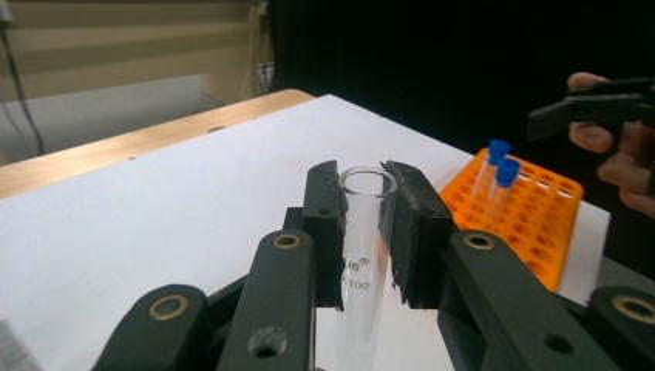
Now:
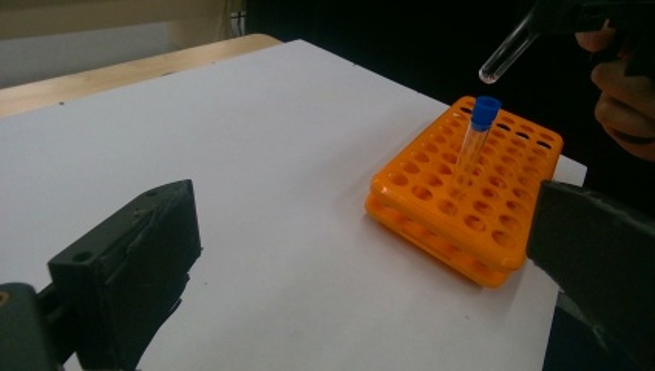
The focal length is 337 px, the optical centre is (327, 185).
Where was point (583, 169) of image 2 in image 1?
[606, 215]
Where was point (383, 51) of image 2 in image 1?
[403, 99]
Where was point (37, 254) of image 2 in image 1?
[124, 292]
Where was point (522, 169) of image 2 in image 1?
[545, 217]
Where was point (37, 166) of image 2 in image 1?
[117, 214]
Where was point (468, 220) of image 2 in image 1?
hidden
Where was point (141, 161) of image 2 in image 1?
[201, 210]
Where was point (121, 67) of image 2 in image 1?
[175, 123]
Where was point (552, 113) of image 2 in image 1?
[572, 156]
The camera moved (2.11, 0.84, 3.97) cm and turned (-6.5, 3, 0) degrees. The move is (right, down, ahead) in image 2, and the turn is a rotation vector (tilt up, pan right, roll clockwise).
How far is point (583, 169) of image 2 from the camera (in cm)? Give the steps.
In image 1: (606, 215)
Lens distortion: small
Corrected for the turn = (606, 215) rotated by (6.5, -3, 0) degrees = (577, 176)
Disparity in y = 176 - 169 = 7 px, too small to triangulate
Depth ≈ 42.3 cm
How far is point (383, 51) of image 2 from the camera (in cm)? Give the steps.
In image 1: (403, 99)
Lens distortion: small
Corrected for the turn = (403, 99) rotated by (6.5, -3, 0) degrees = (387, 58)
Disparity in y = 58 - 51 = 7 px, too small to triangulate
Depth ≈ 117.4 cm
